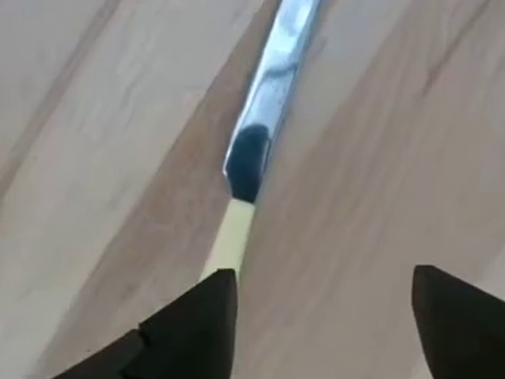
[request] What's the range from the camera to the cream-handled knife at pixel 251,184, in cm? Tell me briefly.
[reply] Looks like 18.0 cm.
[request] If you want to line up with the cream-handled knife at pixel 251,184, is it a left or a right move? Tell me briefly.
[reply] Left, judging by the image.
